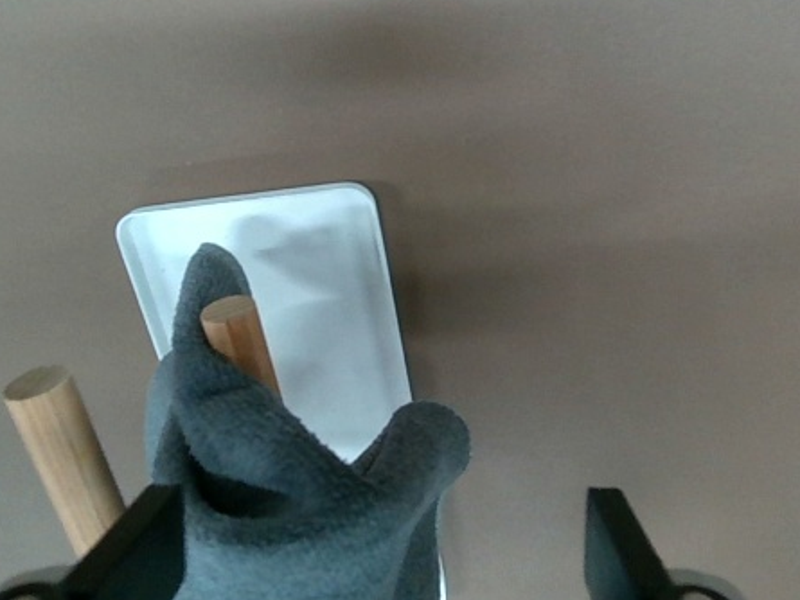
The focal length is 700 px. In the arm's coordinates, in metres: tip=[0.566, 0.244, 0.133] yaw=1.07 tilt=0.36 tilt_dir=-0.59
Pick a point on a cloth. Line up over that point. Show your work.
Cloth: at (311, 547)
Spot straight below the gripper: (387, 502)
Offset right in the picture ~ -0.015 m
Offset up in the picture ~ 0.003 m
Picture right, in the arm's axes = (cos(yaw), sin(yaw)) = (cos(1.07), sin(1.07)) = (0.480, 0.877)
Picture up, in the arm's axes = (-sin(yaw), cos(yaw)) = (-0.877, 0.480)
Move = offset right * picture right + offset up * picture up = -0.015 * (0.480, 0.877) + 0.003 * (-0.877, 0.480) = (-0.010, -0.012) m
Target = tip + move = (0.566, 0.244) + (-0.010, -0.012) = (0.556, 0.232) m
Distance to move = sqrt((-0.010)**2 + (-0.012)**2) = 0.016 m
Lined up to begin with (within 0.02 m)? 0.016 < 0.02, so yes
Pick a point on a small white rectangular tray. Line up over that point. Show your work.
Small white rectangular tray: at (308, 245)
Spot straight below the gripper: (387, 502)
Offset right in the picture ~ -0.043 m
Offset up in the picture ~ 0.004 m
Picture right, in the arm's axes = (cos(yaw), sin(yaw)) = (cos(1.07), sin(1.07)) = (0.480, 0.877)
Picture up, in the arm's axes = (-sin(yaw), cos(yaw)) = (-0.877, 0.480)
Move = offset right * picture right + offset up * picture up = -0.043 * (0.480, 0.877) + 0.004 * (-0.877, 0.480) = (-0.024, -0.036) m
Target = tip + move = (0.566, 0.244) + (-0.024, -0.036) = (0.542, 0.208) m
Distance to move = sqrt((-0.024)**2 + (-0.036)**2) = 0.043 m
Lined up to begin with (within 0.02 m)? 0.043 >= 0.02, so no
